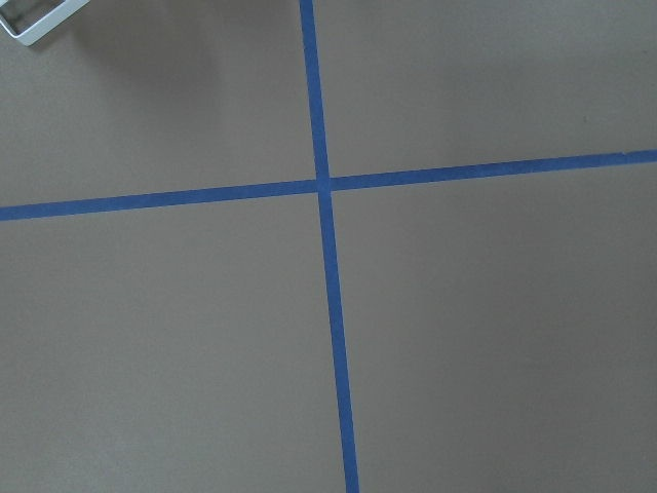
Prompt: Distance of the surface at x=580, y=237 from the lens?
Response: The camera is 0.367m from the surface at x=580, y=237.

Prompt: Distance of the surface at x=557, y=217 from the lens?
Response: The camera is 0.366m from the surface at x=557, y=217.

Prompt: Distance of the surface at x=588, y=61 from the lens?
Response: The camera is 0.364m from the surface at x=588, y=61.

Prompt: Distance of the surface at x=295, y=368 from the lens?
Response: The camera is 0.359m from the surface at x=295, y=368.

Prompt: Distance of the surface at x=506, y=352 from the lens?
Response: The camera is 0.366m from the surface at x=506, y=352.

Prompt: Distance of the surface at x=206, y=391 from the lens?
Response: The camera is 0.356m from the surface at x=206, y=391.

